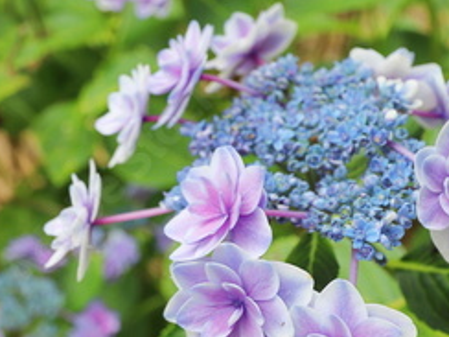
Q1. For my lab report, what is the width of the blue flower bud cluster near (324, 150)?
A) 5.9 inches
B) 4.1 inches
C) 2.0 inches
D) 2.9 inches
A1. D

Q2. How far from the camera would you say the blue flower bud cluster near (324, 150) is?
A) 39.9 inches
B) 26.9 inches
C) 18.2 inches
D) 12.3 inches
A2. C

